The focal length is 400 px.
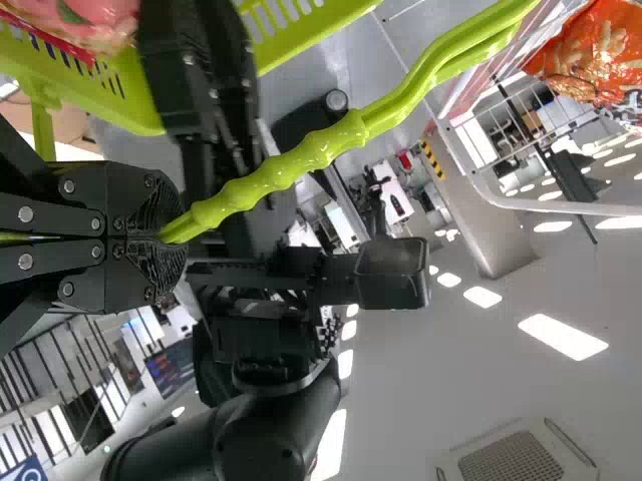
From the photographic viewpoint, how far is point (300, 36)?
0.319 m

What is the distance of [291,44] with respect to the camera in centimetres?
32.2

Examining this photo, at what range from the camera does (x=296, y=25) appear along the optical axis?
31.9cm

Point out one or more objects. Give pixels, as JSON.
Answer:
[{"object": "bright green plastic basket handles", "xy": [346, 138]}]
